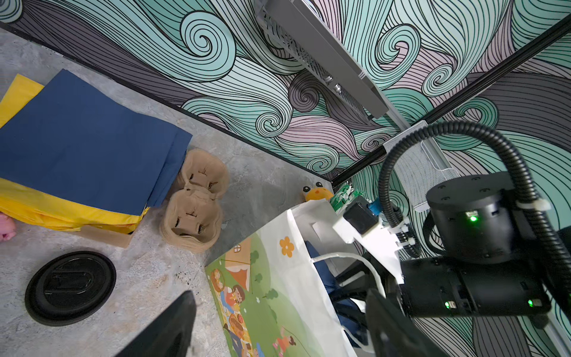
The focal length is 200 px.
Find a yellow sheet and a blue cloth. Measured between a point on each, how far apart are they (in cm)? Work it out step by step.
Yellow sheet: pixel (52, 211), depth ≈ 28.4 cm
Blue cloth: pixel (88, 151), depth ≈ 33.6 cm
Offset across the image ≈ 8.7 cm
Depth offset = 33.6 - 28.4 = 5.2 cm
Total distance = √(offset across the image² + depth offset²) = √(8.7² + 5.2²) = 10.1 cm
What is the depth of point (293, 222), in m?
0.26
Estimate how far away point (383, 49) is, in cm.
56.6
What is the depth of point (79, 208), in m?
0.31
